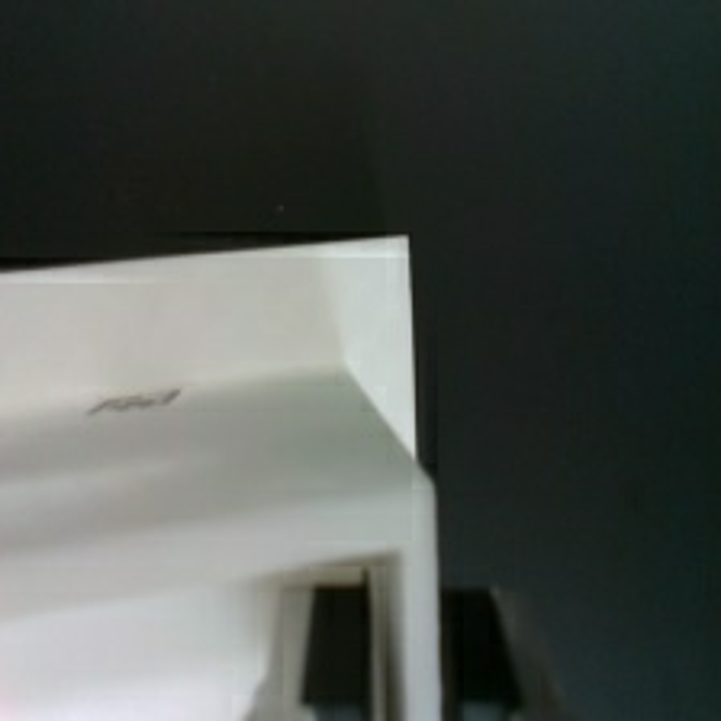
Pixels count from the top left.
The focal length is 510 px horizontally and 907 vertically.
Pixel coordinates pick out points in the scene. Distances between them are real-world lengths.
the point at (381, 352) / the point at (259, 362) distance:
1.4 in
Distance (the point at (645, 30), the point at (378, 265)):
4.8 in
depth of the point at (381, 352):
6.0 in
range the point at (281, 49) to the point at (603, 519):
6.1 in
the point at (645, 30) vs the point at (378, 265) farther:
the point at (645, 30)
lens-to-point at (281, 49) distance:
6.8 in
nearer item, the point at (603, 519) vs the point at (259, 362):
the point at (259, 362)
the point at (300, 346) camera depth:
5.8 in
